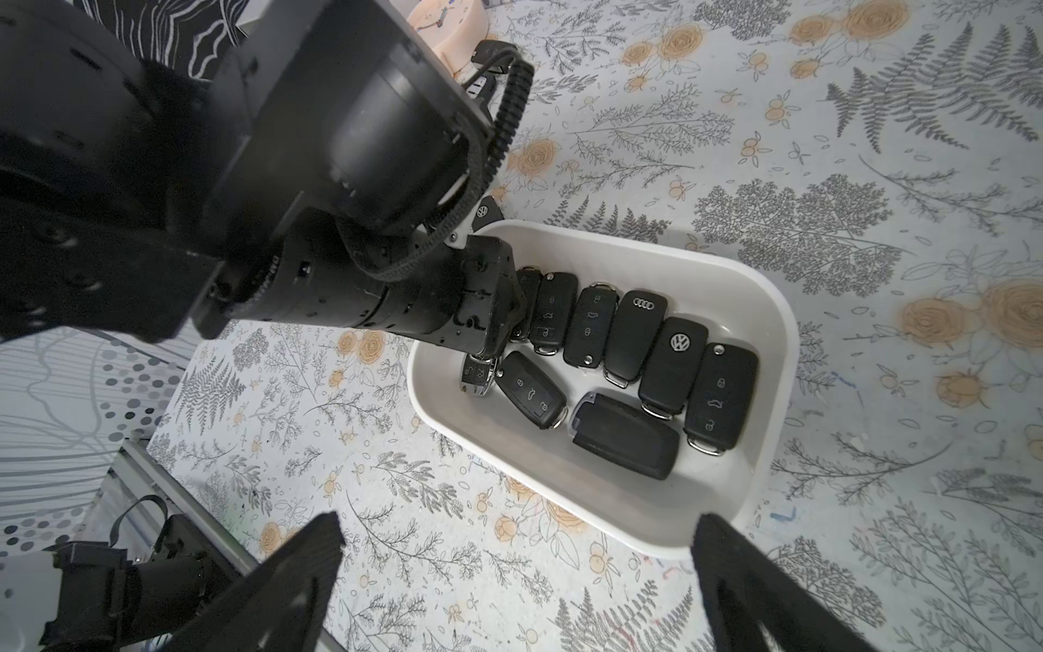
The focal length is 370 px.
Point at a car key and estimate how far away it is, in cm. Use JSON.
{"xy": [722, 390], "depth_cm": 23.9}
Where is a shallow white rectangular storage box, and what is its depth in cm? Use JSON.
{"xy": [646, 510], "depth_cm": 24.4}
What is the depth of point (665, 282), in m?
0.264
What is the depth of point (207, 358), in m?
0.542
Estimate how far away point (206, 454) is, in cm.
47.3
